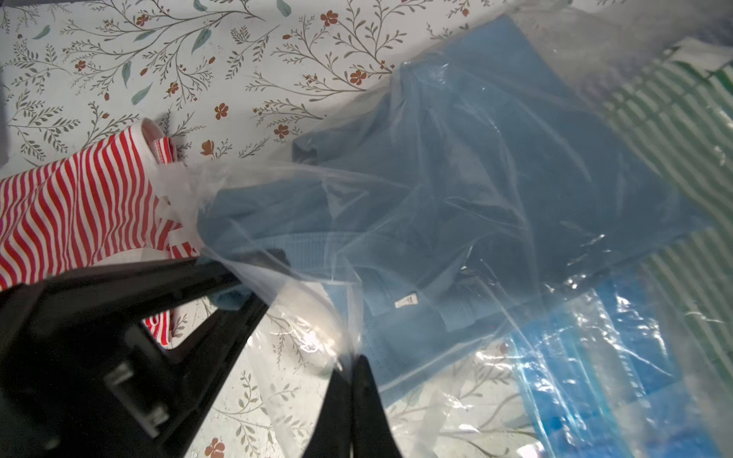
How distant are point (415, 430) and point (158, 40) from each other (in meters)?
0.463

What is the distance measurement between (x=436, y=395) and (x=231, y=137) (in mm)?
289

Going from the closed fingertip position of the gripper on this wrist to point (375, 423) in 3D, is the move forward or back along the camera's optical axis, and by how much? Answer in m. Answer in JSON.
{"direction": "back", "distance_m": 0.030}

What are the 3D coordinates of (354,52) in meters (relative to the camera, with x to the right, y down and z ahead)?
(-0.002, -0.167, 0.265)

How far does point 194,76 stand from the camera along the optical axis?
289 millimetres

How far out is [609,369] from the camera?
15.7cm

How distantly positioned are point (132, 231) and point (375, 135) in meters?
0.247

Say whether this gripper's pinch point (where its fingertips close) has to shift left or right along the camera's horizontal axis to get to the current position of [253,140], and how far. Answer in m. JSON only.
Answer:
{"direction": "left", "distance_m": 0.106}

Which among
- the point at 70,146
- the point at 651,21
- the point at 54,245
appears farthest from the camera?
the point at 70,146

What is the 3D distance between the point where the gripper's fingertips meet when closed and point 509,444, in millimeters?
166

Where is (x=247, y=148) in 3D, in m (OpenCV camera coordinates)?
(-0.111, -0.074, 0.262)

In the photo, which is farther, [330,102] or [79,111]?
[79,111]

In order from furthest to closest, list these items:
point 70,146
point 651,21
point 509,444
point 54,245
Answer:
point 70,146, point 54,245, point 651,21, point 509,444

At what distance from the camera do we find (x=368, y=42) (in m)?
0.265

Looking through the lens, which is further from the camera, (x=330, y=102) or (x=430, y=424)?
(x=330, y=102)

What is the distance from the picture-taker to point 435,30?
25.7 centimetres

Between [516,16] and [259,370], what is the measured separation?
0.385m

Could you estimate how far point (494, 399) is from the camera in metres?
0.186

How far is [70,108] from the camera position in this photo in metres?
0.307

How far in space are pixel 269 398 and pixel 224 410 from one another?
4.1 cm

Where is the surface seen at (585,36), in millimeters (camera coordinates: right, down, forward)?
(209, -161, 233)

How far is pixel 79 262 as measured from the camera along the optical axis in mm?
255

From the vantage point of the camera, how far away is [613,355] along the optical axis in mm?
157

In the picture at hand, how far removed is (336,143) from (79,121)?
0.315 metres

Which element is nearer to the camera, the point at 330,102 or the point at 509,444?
the point at 509,444

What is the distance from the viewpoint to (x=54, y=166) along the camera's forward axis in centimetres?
26.7

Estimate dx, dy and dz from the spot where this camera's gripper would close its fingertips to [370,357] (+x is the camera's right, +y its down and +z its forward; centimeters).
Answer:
(1.0, 4.4, 10.4)
